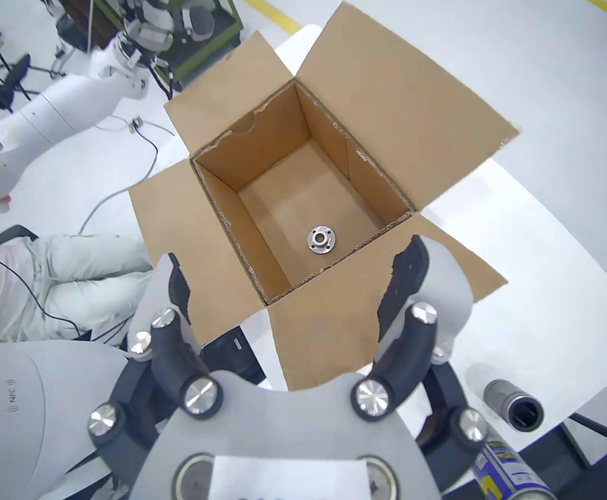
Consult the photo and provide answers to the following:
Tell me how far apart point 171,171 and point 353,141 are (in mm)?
311

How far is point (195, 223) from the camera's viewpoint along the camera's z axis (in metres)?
0.357

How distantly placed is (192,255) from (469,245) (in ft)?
1.547

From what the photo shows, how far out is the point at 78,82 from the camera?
375 mm

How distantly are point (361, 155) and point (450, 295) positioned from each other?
0.282 meters

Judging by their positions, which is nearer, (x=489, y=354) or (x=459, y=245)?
(x=459, y=245)

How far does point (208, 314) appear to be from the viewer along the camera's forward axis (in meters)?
0.309

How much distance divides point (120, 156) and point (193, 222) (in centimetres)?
167.3

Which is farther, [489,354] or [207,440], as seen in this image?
[489,354]

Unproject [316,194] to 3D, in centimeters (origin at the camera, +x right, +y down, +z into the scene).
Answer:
(4.8, -9.9, 48.6)

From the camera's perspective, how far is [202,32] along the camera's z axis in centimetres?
37.8

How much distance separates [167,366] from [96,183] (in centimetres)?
203.8

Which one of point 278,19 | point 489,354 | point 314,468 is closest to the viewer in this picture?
point 314,468

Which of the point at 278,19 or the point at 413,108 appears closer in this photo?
the point at 413,108

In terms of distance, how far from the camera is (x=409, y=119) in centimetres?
26.5

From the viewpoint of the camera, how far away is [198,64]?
145.8 cm

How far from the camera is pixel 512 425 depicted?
0.262 meters

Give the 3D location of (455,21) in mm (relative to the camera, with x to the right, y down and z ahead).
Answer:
(1000, -1349, 1218)

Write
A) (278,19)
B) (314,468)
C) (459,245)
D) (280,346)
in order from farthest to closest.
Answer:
(278,19), (280,346), (459,245), (314,468)

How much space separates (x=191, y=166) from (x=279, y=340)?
325mm

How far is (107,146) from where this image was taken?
1606 millimetres

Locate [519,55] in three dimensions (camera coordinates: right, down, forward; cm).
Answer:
(125.8, -102.6, 106.0)

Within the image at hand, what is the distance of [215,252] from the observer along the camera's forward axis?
33.9 centimetres
